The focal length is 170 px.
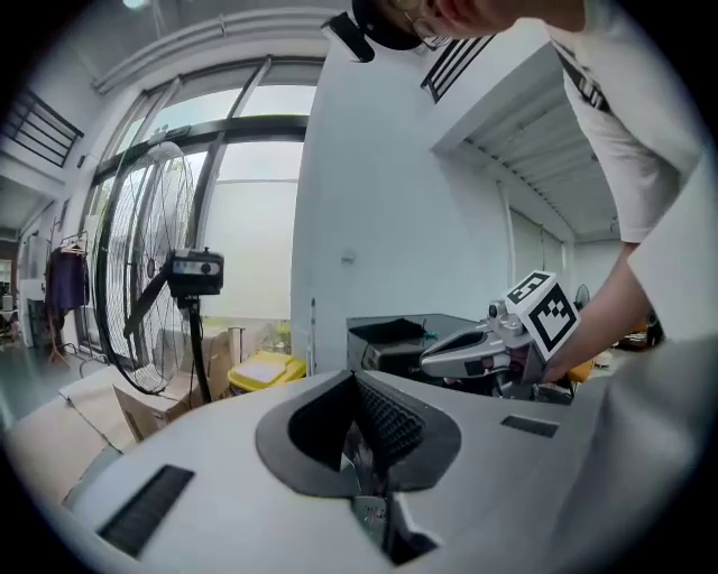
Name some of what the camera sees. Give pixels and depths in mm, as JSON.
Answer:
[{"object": "yellow-lidded bin", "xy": [265, 368], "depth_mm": 788}]

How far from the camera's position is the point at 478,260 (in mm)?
1403

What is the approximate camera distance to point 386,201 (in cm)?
117.3

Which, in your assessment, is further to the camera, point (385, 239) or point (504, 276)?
point (504, 276)

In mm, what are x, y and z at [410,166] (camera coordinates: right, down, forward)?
(441, -1041, 1215)

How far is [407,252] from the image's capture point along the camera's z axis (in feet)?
3.992

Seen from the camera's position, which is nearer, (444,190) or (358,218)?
(358,218)

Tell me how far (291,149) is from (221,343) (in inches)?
67.39

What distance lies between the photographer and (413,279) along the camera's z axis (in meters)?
1.230

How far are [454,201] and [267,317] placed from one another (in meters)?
1.907

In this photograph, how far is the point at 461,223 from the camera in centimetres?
134.2

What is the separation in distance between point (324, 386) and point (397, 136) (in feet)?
6.030

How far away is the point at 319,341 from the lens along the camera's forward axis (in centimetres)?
107.4

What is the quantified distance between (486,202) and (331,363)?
2.145 metres

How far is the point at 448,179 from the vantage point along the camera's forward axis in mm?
1308

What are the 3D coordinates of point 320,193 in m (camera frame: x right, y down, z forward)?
(-0.260, -0.666, 1.068)

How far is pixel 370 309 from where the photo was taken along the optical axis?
45.52 inches
